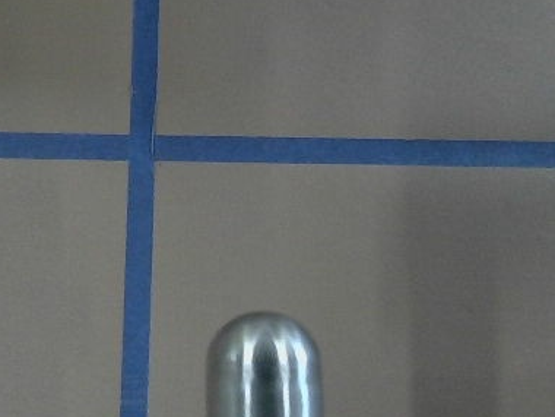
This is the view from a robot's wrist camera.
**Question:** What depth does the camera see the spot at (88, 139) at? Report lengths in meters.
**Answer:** 0.247 m

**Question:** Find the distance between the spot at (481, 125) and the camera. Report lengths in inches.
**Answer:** 10.2 in

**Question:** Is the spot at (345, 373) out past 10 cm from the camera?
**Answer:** yes

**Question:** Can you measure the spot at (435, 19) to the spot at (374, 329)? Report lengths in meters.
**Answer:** 0.118 m

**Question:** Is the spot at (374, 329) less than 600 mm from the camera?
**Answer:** yes

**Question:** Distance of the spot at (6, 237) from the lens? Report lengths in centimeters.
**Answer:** 24.1 cm

